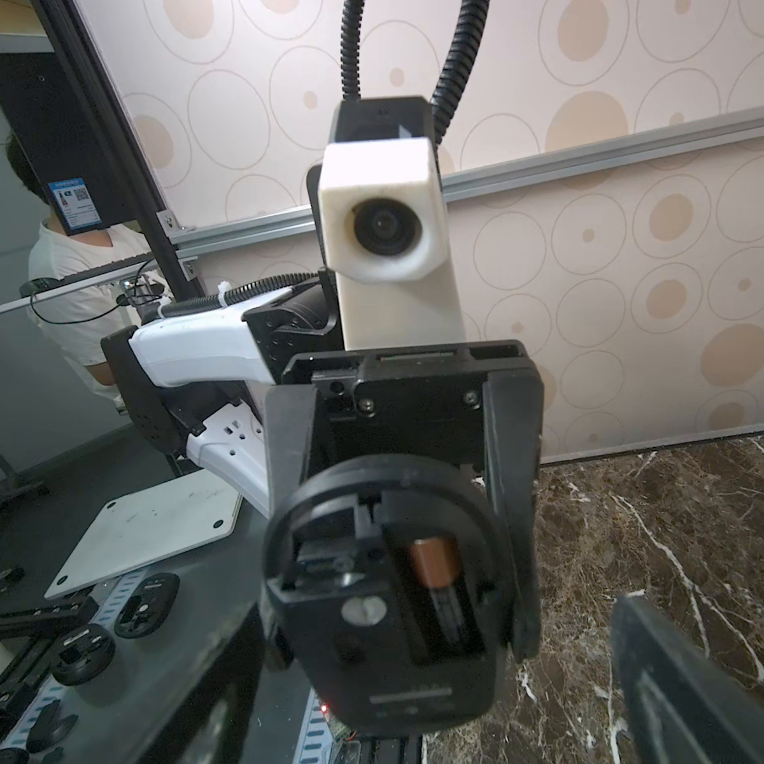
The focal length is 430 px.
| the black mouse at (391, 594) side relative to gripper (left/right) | left |
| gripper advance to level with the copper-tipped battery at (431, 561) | 0.9 centimetres |
